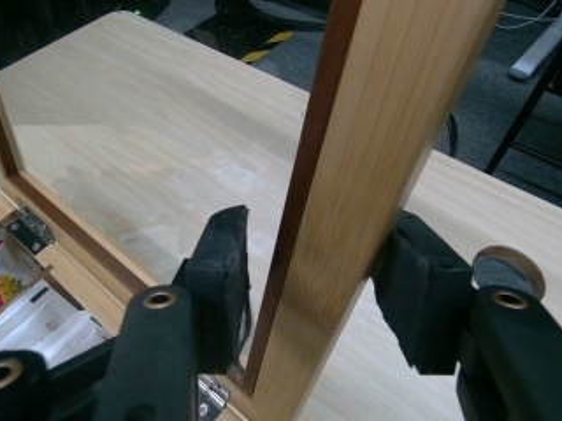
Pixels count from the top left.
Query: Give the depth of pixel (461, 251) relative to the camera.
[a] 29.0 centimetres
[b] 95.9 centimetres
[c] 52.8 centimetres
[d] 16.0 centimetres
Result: a
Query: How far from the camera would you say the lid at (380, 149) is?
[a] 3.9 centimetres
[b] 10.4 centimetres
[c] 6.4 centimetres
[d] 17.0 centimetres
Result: c
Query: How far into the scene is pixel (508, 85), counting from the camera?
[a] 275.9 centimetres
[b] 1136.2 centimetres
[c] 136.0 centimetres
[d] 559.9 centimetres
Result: c
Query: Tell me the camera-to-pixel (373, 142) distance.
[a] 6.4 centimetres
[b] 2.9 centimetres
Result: a
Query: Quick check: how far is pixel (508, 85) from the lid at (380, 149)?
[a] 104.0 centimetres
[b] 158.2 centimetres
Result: b
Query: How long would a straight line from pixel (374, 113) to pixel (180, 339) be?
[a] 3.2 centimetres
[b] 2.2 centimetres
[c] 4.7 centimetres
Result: c
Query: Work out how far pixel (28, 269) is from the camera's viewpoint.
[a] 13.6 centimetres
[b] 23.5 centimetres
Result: b
